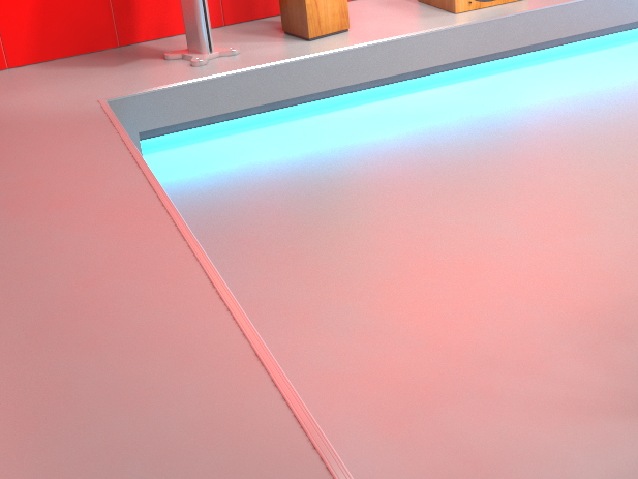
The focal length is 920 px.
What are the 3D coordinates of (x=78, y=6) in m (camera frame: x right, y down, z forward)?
(-1.06, -1.02, 3.94)

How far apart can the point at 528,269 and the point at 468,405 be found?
599 mm

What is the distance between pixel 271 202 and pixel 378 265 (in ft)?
1.92

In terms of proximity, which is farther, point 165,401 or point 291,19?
point 291,19

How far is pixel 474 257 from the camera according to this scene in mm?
2531

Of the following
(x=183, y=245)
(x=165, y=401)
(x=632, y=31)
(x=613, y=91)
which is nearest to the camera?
(x=165, y=401)

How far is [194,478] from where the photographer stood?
145cm

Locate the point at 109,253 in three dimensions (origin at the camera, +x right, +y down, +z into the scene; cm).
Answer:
(-51, 4, 220)

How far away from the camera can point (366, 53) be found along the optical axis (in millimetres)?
3674

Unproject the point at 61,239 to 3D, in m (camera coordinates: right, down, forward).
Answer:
(-0.65, 0.00, 2.30)

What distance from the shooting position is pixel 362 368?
2112 mm

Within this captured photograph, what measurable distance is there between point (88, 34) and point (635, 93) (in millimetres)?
2305

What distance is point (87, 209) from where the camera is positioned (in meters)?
2.45

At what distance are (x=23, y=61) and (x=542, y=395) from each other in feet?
9.42

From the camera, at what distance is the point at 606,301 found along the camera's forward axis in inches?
89.4

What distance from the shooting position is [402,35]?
3718mm

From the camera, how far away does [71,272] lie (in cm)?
213

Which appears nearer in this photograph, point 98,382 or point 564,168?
point 98,382

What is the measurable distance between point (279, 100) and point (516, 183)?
1097 mm

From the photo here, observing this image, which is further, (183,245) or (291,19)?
(291,19)

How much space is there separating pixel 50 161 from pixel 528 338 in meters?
1.55

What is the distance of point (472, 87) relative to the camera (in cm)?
383

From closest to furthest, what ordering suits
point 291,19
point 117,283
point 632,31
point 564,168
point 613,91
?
point 117,283
point 564,168
point 613,91
point 291,19
point 632,31
